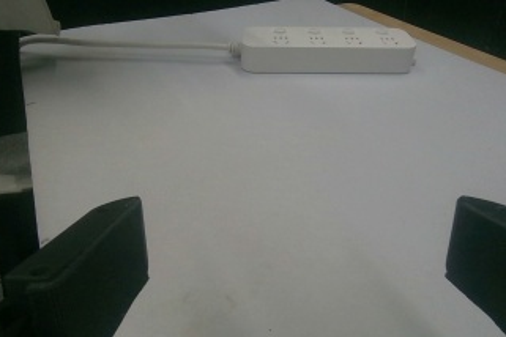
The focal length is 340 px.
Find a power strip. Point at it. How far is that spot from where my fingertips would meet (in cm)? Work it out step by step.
Where the fingertips would meet: at (286, 208), depth ≈ 11.2 cm
Power strip: at (279, 51), depth ≈ 37.8 cm
Forward = object depth - fingertip depth = 37.8 - 11.2 = 26.6 cm
Right of the fingertips ≈ 1.4 cm
Down from the fingertips ≈ -15.9 cm
Distance = sqrt(forward^2 + right^2 + down^2) = sqrt(26.6^2 + 1.4^2 + (-15.9)^2) = 31.0 cm
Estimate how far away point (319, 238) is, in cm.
21.6
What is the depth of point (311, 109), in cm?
33.6
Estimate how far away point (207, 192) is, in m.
0.24
